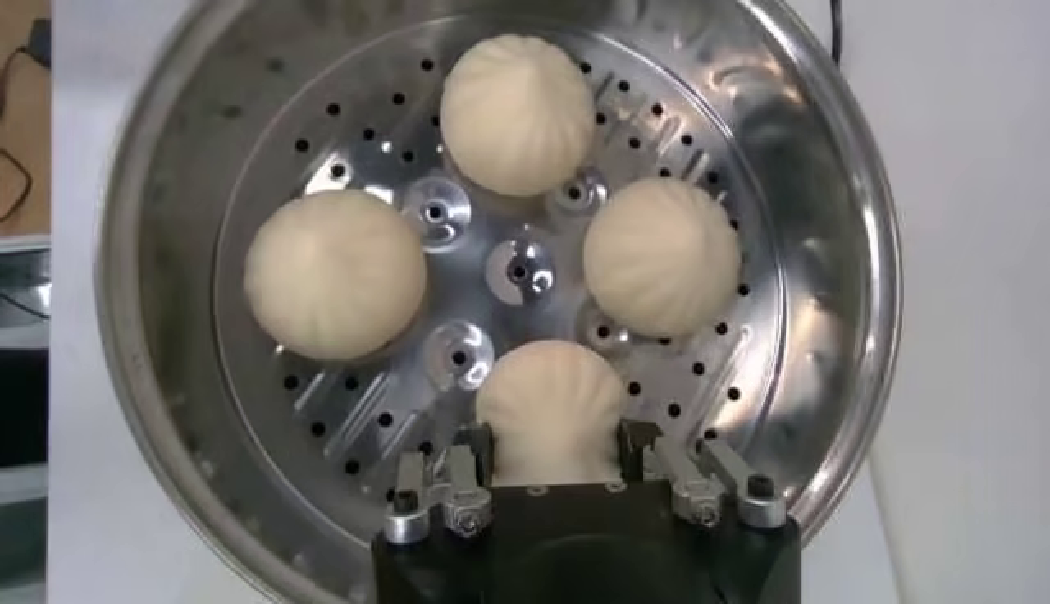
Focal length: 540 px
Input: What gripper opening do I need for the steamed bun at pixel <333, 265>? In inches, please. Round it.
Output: Around 3 inches, I'd say.
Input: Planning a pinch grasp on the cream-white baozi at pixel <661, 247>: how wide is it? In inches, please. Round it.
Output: Just about 3 inches.
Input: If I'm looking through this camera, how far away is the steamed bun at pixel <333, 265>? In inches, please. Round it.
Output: That's 8 inches.
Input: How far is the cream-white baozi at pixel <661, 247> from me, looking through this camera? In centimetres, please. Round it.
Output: Depth: 23 centimetres.
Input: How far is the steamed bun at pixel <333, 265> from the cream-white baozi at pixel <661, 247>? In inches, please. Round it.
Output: 5 inches
